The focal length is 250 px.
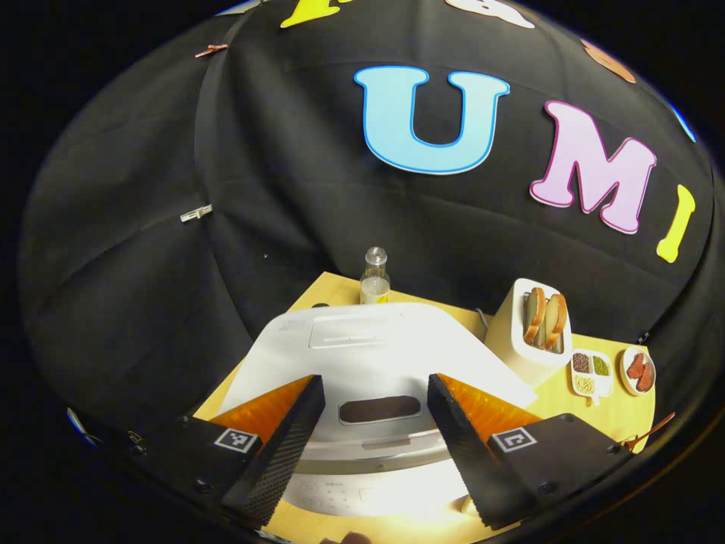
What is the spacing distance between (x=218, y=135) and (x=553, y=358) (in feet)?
3.189

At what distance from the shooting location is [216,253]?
0.721 meters

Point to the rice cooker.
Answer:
(370,363)

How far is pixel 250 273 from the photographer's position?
30.83 inches

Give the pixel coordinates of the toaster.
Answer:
[512,346]

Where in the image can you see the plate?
(638, 371)

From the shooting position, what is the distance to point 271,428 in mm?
85

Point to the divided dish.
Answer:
(590, 371)

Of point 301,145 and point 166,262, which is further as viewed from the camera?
point 166,262

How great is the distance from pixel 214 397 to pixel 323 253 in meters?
0.516

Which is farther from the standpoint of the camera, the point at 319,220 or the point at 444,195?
the point at 319,220

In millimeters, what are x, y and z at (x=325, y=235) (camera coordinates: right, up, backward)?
(-100, 111, -634)

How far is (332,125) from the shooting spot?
0.467 m

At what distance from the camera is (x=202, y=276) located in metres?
0.698

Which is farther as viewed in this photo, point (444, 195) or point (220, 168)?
point (220, 168)

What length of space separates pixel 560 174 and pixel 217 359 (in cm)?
131.6

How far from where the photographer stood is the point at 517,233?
1.559 feet

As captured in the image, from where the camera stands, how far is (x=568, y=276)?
47.0 centimetres

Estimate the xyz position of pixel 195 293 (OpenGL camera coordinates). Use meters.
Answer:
(-0.580, -0.080, -0.688)

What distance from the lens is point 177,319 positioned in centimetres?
63.6

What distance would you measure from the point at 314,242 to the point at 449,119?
0.504 m
